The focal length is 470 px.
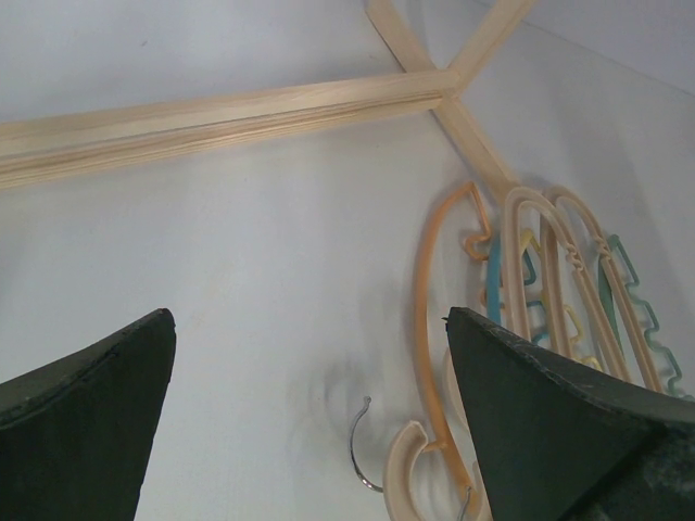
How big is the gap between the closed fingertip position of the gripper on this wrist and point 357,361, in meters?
0.19

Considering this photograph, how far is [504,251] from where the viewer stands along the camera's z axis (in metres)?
0.41

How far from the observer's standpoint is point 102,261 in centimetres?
27.7

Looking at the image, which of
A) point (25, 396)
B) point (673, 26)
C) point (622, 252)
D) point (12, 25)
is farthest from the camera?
point (673, 26)

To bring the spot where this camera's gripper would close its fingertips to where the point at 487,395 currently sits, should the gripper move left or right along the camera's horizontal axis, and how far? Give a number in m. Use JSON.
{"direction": "right", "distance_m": 0.046}

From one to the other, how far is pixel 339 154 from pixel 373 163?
3.3 centimetres

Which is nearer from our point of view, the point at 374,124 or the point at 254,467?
the point at 254,467

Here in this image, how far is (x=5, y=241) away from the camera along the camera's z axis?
0.26 metres

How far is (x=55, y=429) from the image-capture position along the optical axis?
0.08 metres

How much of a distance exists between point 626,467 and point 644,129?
2.446 feet

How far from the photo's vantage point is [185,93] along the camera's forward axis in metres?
0.36

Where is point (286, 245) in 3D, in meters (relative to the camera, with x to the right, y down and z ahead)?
(-0.046, -0.011, 0.340)

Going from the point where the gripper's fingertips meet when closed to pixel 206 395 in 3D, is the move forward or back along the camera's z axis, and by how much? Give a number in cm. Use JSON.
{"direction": "forward", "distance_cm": 12.3}

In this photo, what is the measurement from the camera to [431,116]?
475 millimetres

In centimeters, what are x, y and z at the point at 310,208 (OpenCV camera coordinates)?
(-3.0, -4.0, 36.3)

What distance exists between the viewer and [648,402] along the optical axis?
7.7 centimetres

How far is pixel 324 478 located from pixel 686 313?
1.515 ft

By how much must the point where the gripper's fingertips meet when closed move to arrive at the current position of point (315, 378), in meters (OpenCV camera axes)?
(-0.010, 0.060, 0.159)

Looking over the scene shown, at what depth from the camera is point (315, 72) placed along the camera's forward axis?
43.0cm

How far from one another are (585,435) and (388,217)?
324 mm

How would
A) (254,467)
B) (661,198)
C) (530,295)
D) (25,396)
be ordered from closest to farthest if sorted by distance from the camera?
(25,396) < (254,467) < (530,295) < (661,198)

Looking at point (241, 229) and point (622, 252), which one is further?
point (622, 252)

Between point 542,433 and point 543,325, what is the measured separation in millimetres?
357

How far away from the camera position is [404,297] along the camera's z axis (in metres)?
0.37

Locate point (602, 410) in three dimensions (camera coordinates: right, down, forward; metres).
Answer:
(0.039, 0.023, 0.073)

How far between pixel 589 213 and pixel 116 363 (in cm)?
49.8

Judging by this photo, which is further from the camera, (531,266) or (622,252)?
(622,252)
